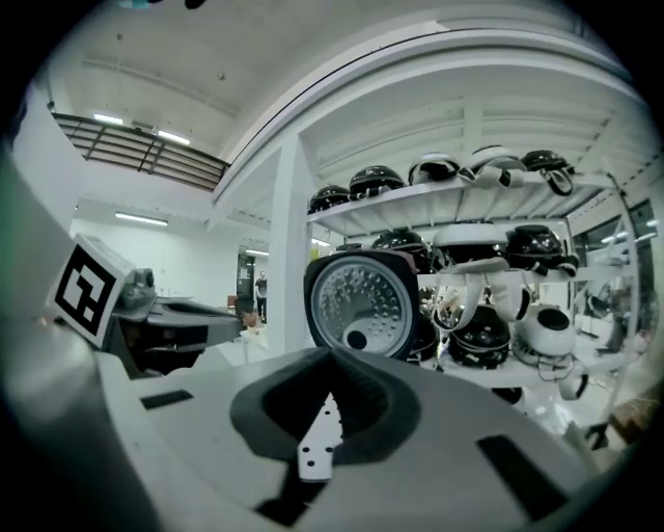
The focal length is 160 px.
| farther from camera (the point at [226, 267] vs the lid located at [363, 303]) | the point at [226, 267] |
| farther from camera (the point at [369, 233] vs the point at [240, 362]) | the point at [240, 362] |
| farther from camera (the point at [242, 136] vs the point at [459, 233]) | the point at [242, 136] |
